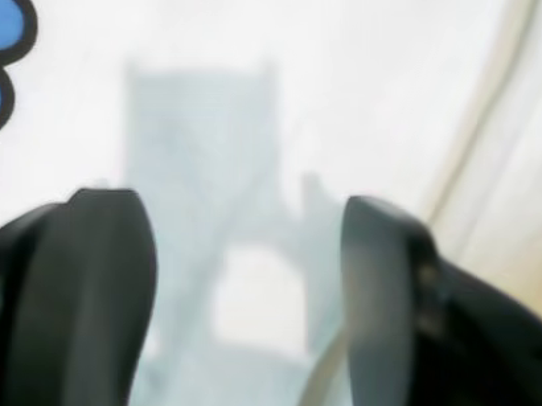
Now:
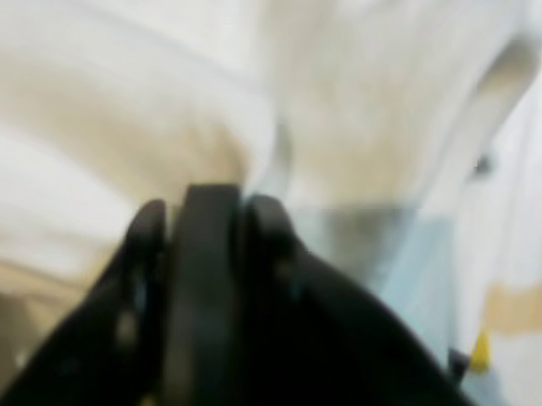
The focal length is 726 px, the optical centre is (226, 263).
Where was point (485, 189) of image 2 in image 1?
hidden
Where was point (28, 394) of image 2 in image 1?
on the gripper
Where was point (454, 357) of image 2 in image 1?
out of view
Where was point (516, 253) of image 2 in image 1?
hidden
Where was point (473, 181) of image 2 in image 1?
hidden
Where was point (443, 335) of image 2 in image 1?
out of view
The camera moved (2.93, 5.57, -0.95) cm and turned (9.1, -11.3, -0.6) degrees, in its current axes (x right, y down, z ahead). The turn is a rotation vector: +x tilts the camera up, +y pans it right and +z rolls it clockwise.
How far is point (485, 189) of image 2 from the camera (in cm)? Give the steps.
Match in image 1: hidden, so can't triangulate
Estimated depth ≈ 18.2 cm
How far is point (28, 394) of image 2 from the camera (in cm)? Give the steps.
Match in image 1: it moves with the camera, so can't triangulate
Estimated depth ≈ 7.7 cm
